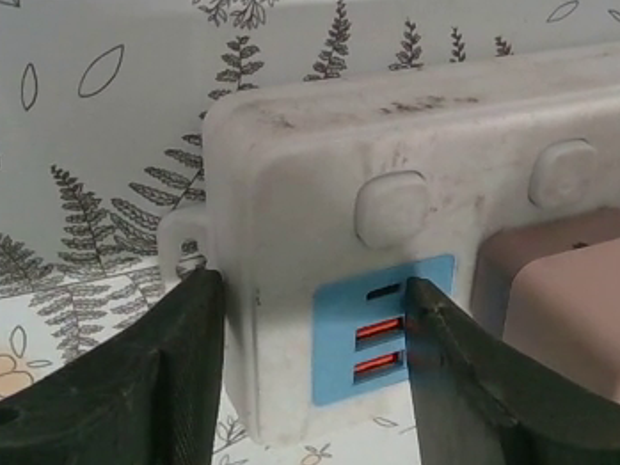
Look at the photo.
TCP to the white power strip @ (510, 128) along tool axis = 19 mm
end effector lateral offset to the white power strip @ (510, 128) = Right by 39 mm
